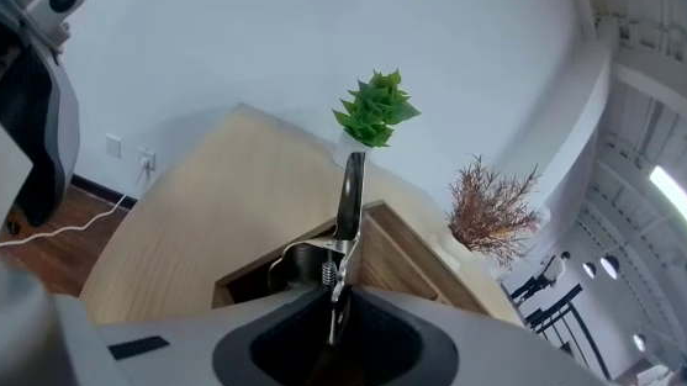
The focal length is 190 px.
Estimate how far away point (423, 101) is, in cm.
71.0
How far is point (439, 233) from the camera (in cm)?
39.7
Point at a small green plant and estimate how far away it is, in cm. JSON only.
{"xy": [380, 105], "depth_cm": 43.9}
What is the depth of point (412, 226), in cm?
49.0
